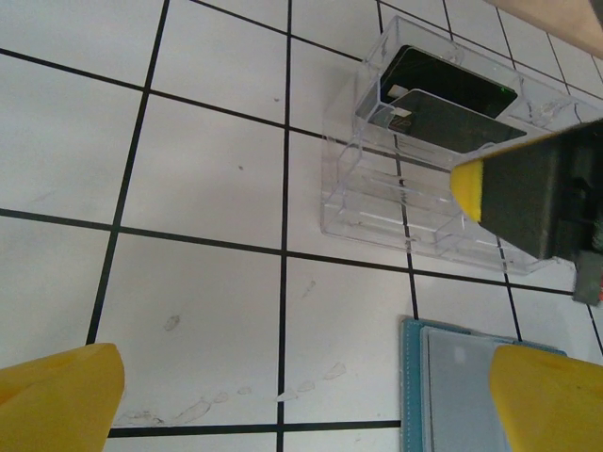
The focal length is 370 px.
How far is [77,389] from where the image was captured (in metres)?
0.077

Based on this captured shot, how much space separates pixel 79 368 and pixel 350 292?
18.8 centimetres

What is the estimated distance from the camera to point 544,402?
0.245 feet

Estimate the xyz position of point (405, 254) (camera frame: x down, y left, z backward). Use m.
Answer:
(0.020, -0.079, -0.278)

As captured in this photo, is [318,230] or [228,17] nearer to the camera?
[318,230]

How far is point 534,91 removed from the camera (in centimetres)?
44.6

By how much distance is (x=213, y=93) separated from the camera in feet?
0.869

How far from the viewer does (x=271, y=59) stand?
0.984 feet

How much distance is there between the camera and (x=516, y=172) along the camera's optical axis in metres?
0.175

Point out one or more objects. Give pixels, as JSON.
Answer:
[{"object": "clear plastic tray", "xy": [377, 199]}]

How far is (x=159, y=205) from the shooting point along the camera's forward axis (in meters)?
0.219

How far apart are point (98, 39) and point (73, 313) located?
0.591 ft

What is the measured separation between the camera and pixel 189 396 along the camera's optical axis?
188 millimetres

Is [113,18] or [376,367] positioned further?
[113,18]

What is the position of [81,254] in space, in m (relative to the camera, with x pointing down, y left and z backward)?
(0.014, 0.114, -0.193)

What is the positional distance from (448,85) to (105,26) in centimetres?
23.0

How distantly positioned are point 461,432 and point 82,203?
26.4 cm

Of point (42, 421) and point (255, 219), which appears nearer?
point (42, 421)
